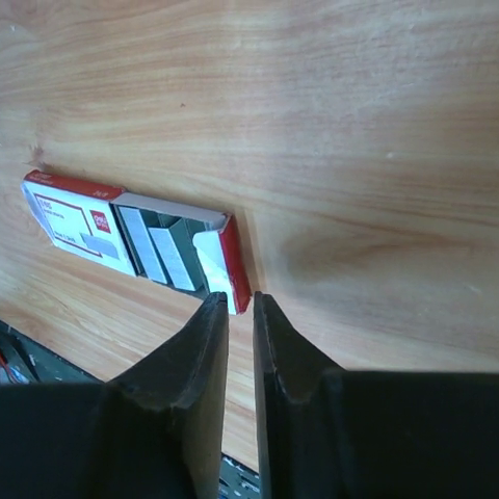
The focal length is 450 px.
1. Is the fingertip distance to the box near column 165, row 241 shorter than 6 cm? Yes or no?
yes
